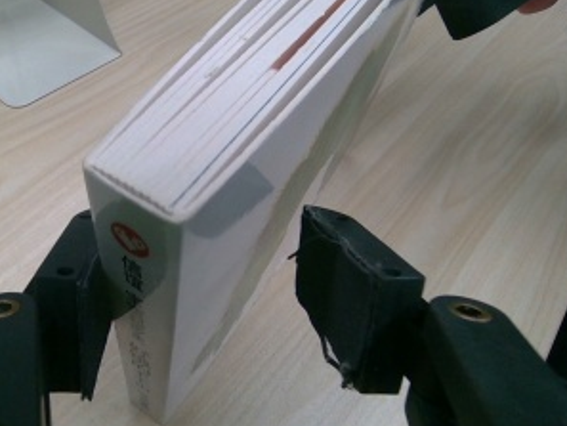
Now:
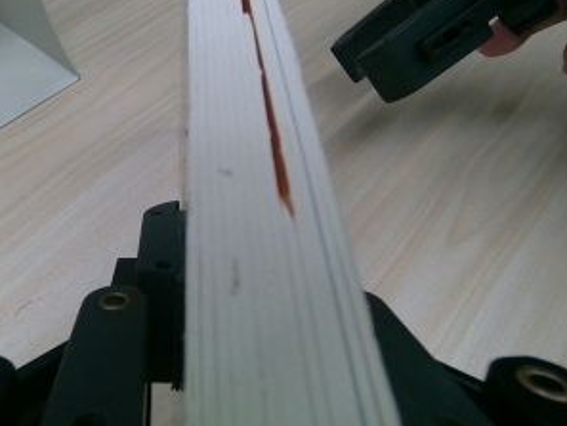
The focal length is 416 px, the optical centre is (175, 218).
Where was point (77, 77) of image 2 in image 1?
[119, 53]
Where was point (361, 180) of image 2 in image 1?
[371, 152]
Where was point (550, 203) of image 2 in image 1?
[526, 179]
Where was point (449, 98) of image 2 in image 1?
[443, 91]
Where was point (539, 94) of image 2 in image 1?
[517, 93]
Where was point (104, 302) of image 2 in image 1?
on the gripper
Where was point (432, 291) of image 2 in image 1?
[431, 241]
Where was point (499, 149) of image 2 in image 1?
[484, 135]
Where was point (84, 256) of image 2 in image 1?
hidden
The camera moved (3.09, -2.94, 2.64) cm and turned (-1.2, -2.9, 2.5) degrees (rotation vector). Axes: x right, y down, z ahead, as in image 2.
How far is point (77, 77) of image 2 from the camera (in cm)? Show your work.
Match in image 1: (119, 53)
Lens distortion: small
Corrected for the turn = (119, 53) rotated by (1.2, 2.9, -2.5) degrees = (133, 46)
Shift in x = 133 - 77 = 56 px
Pixels from centre = 133 - 175 = -42 px
Depth = (focal length · move right - pixels from centre · move ahead) / shift = (416 · 3.09 - (-42) · 2.64) / 56 = (1285.44 - (-110.88)) / 56 = 1396.32 / 56 = 24.9 cm
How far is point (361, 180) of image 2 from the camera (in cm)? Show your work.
Match in image 1: (371, 152)
Lens distortion: small
Corrected for the turn = (371, 152) rotated by (1.2, 2.9, -2.5) degrees = (395, 132)
Shift in y = 132 - 180 = -48 px
Pixels from centre = 132 - 218 = -86 px
Depth = (focal length · move down - pixels from centre · move ahead) / shift = (416 · (-2.94) - (-86) · 2.64) / (-48) = (-1223.04 - (-227.04)) / (-48) = -996 / (-48) = 20.8 cm
